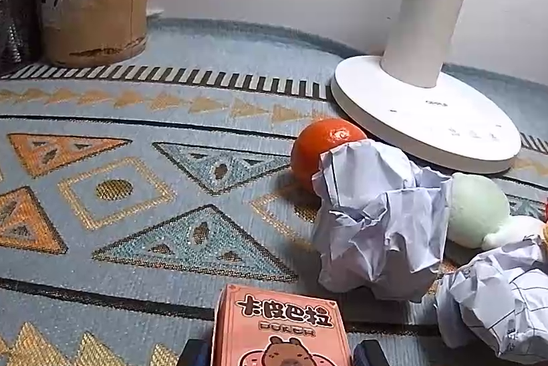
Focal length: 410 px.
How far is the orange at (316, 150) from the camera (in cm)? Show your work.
True span ~ 3.8 cm
Edges: (293, 174), (347, 121)
Span in pixels = sqrt((347 - 293)**2 + (174 - 121)**2) = 76 px
Depth = focal length * true span / span in pixels = 410 * 3.8 / 76 = 20.5 cm
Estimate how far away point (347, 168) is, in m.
0.153
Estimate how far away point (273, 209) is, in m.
0.198
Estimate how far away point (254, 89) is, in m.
0.284
